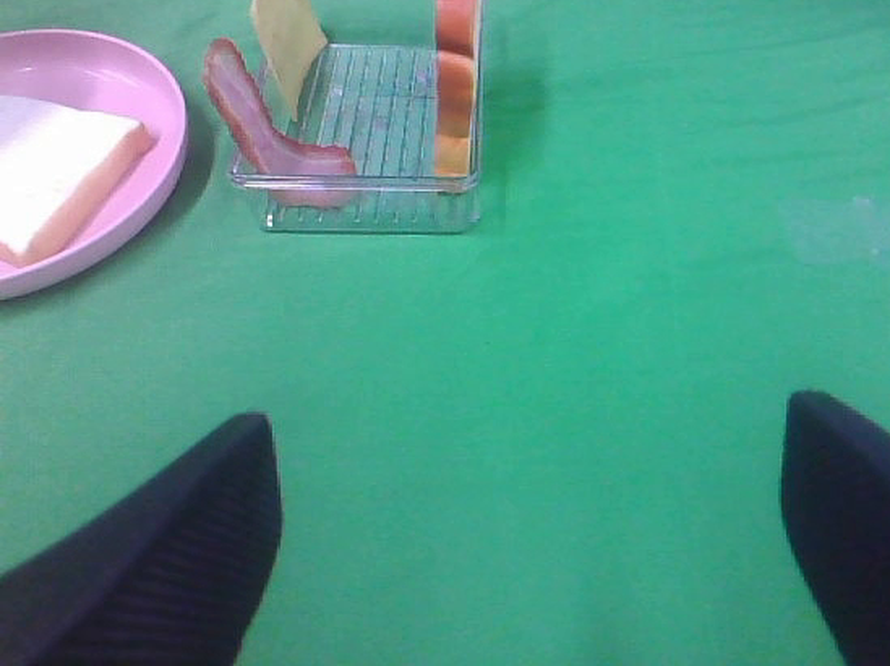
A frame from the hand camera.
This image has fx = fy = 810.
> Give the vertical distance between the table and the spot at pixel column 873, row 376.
0 mm
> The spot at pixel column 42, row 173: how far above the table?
25 mm
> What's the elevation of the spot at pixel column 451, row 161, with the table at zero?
31 mm
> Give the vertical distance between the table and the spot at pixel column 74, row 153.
23 mm
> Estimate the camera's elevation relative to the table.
348 mm
